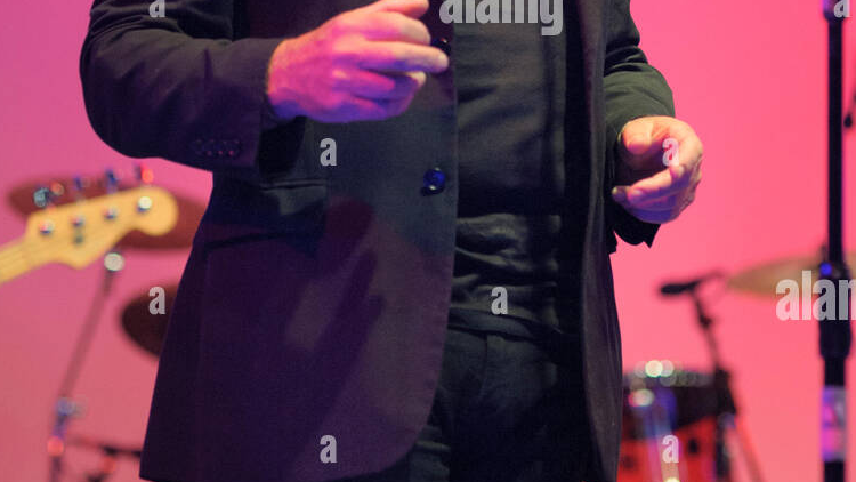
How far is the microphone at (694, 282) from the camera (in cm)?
447.3
